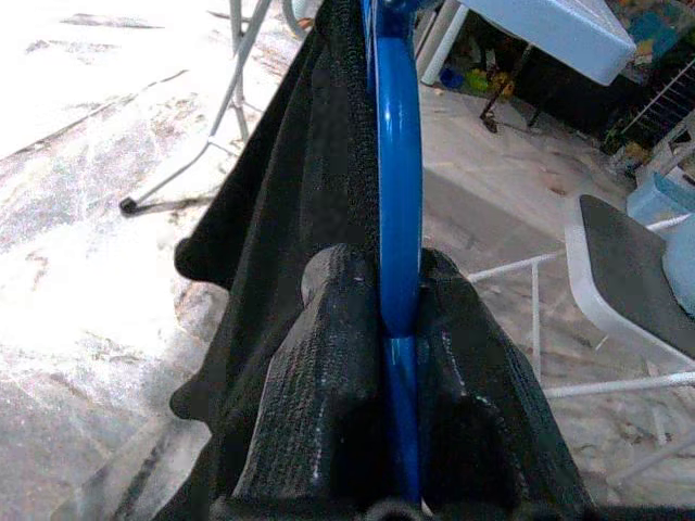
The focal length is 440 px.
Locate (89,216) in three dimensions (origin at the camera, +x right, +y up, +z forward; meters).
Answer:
(-0.534, 0.080, 0.920)

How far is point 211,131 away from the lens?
3.253ft

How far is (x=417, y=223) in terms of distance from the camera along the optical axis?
72mm

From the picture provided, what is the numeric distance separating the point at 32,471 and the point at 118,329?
0.245 m

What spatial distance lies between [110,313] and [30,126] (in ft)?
1.728

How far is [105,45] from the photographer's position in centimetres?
129.7

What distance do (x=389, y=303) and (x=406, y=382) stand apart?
0.013 metres

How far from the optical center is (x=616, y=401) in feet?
3.798

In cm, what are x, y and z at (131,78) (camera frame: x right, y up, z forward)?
(-60.4, 49.7, 124.5)

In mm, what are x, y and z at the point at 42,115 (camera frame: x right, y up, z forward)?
(-714, 328, 1041)

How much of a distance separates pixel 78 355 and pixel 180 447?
0.236 m

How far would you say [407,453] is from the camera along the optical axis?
0.222 feet

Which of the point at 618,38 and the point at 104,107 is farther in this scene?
the point at 104,107

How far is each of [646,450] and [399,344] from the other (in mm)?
1332

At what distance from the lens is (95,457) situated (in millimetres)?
671

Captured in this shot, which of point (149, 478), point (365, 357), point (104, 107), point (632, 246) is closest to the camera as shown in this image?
point (365, 357)

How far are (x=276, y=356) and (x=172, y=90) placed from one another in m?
1.396

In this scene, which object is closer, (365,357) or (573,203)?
(365,357)

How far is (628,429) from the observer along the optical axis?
1.108 meters

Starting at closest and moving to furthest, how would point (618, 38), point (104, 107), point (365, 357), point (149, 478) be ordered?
point (365, 357), point (618, 38), point (149, 478), point (104, 107)

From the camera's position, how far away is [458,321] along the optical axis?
2.63 inches

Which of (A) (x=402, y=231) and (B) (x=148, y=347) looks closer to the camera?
(A) (x=402, y=231)

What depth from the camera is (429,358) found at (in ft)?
0.210
